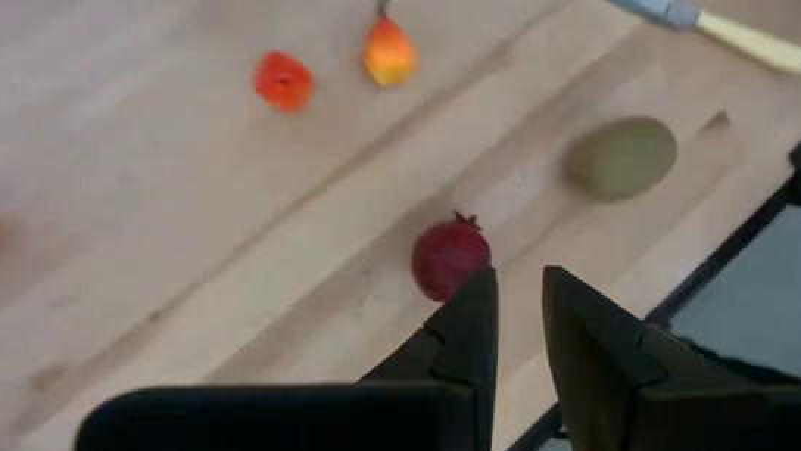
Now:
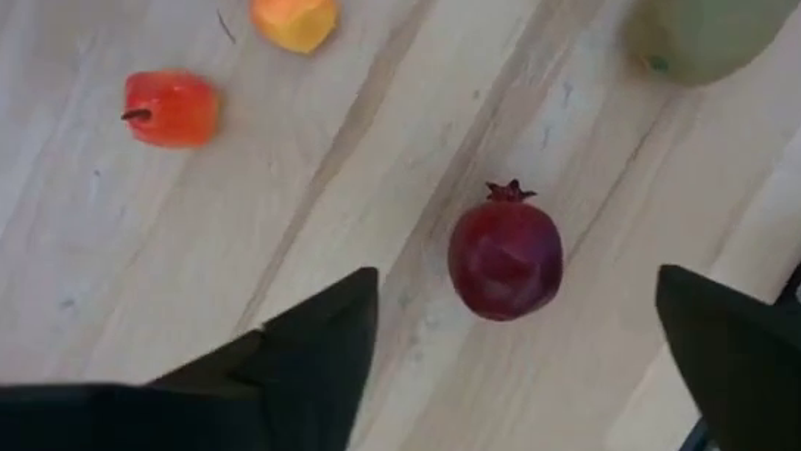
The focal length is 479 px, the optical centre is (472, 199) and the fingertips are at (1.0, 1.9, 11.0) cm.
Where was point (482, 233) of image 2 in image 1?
[446, 241]
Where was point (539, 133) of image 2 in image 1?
[497, 193]
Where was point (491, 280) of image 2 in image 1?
[442, 273]
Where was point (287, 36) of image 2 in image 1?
[382, 71]
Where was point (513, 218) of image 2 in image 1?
[467, 238]
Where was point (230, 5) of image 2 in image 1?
[344, 35]
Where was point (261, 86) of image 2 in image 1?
[341, 91]
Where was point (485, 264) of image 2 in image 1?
[441, 261]
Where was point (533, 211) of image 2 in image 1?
[480, 238]
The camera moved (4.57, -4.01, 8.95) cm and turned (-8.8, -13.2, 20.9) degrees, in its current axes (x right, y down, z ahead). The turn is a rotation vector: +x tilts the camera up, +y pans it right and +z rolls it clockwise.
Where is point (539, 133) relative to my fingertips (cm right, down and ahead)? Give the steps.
In image 1: (497, 193)
Lens distortion: small
With the camera's turn undone = (497, 193) rotated by (8.8, 13.2, -20.9) degrees = (592, 89)
Disparity in x = 592 - 539 = 53 px
Pixels from centre = 592 - 472 = 120 px
Depth = (focal length * move right - pixels from centre * move ahead) / disparity = (479 * 4.57 - 120 * 8.95) / 53 = (2189.03 - 1074) / 53 = 1115.03 / 53 = 21.0 cm
Right of the camera = (x - centre x) * depth / focal length = (539 - 472) * 21.0 / 479 = 2.9 cm
Down from the camera = (y - centre y) * depth / focal length = (133 - 199) * 21.0 / 479 = -2.9 cm
Offset = (right, down, depth) - fingertips = (2.9, -2.9, 21.0) - (1.0, 1.9, 11.0) = (1.9, -4.8, 10.0) cm
Between the fingers? no
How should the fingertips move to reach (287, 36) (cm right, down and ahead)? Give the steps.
In image 1: (382, 71)
Lens distortion: small
With the camera's turn undone = (382, 71) rotated by (8.8, 13.2, -20.9) degrees = (436, 17)
Disparity in x = 436 - 287 = 149 px
Pixels from centre = 436 - 472 = -36 px
Depth = (focal length * move right - pixels from centre * move ahead) / disparity = (479 * 4.57 - (-36) * 8.95) / 149 = (2189.03 - (-322.2)) / 149 = 2511.23 / 149 = 16.9 cm
Right of the camera = (x - centre x) * depth / focal length = (287 - 472) * 16.9 / 479 = -6.5 cm
Down from the camera = (y - centre y) * depth / focal length = (36 - 199) * 16.9 / 479 = -5.8 cm
Offset = (right, down, depth) - fingertips = (-6.5, -5.8, 16.9) - (1.0, 1.9, 11.0) = (-7.5, -7.7, 5.9) cm
Between the fingers? no
